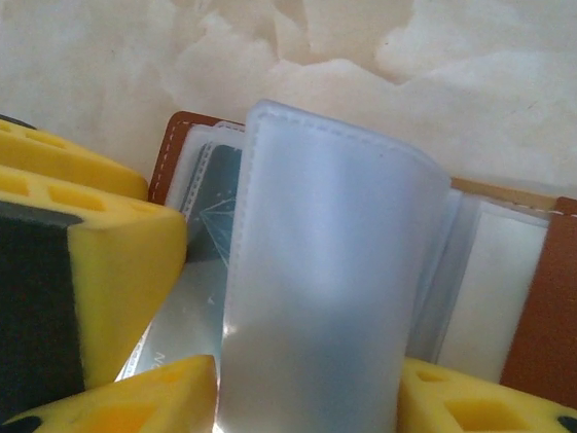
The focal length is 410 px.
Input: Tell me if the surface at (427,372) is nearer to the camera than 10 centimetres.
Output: yes
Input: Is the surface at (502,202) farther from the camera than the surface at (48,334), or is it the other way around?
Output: the surface at (502,202)
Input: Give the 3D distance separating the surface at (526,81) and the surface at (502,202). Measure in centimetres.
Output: 2.9 centimetres
